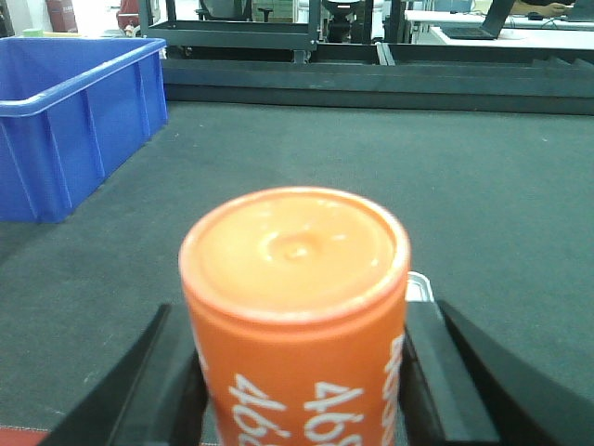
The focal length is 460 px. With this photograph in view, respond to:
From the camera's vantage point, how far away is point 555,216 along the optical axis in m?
0.655

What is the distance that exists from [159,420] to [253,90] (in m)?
1.074

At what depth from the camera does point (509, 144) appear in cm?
88.5

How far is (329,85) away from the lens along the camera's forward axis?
3.509ft

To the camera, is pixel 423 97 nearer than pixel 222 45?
Yes

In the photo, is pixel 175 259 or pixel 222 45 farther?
pixel 222 45

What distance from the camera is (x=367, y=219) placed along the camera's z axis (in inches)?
3.75

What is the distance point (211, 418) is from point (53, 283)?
0.330 meters

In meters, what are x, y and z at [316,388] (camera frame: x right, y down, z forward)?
(0.003, 0.031, 0.079)

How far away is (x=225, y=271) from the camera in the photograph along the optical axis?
83 mm

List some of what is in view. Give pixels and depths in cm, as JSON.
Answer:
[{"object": "blue bin", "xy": [65, 122], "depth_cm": 61.9}, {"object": "orange capacitor", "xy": [295, 308], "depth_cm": 7.5}]

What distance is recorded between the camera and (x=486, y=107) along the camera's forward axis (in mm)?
1049

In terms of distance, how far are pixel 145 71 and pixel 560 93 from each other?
870 millimetres

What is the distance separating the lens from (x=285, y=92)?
1.091 metres

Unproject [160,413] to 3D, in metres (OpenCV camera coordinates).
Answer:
(-0.022, 0.033, 0.074)

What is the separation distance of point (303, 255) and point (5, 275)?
56.7cm

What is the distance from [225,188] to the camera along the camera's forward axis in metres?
0.729

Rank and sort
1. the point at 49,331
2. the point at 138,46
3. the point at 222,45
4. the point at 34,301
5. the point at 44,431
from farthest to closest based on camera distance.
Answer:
the point at 222,45, the point at 138,46, the point at 34,301, the point at 49,331, the point at 44,431
